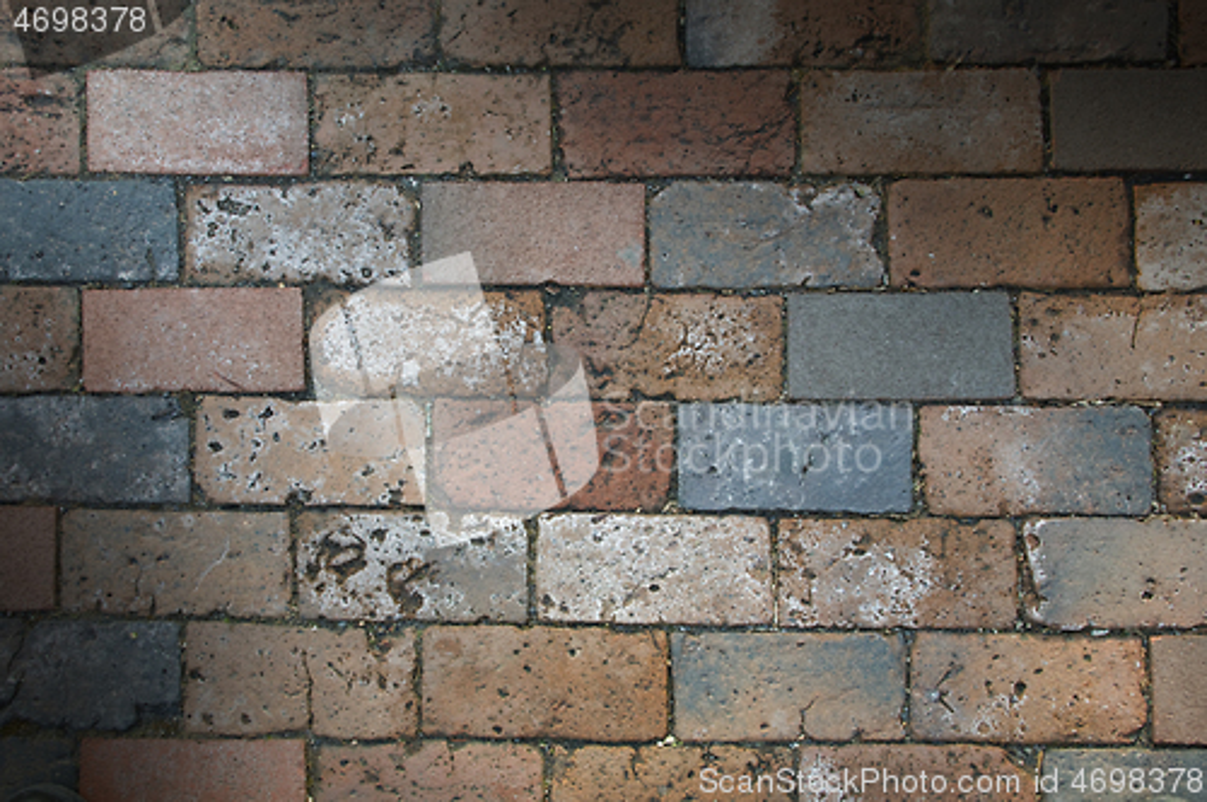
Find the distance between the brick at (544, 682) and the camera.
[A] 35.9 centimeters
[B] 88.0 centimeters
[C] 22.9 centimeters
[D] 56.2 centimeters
D
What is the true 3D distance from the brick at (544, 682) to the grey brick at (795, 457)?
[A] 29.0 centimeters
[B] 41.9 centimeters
A
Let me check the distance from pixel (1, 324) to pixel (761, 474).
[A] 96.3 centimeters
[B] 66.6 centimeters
B
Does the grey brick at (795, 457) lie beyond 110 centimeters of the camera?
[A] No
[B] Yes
A
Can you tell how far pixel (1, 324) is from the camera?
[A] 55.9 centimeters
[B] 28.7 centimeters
A
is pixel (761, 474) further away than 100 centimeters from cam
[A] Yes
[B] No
B
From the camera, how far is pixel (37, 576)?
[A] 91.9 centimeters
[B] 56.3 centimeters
B
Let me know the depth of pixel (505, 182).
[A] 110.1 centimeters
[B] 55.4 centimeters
B
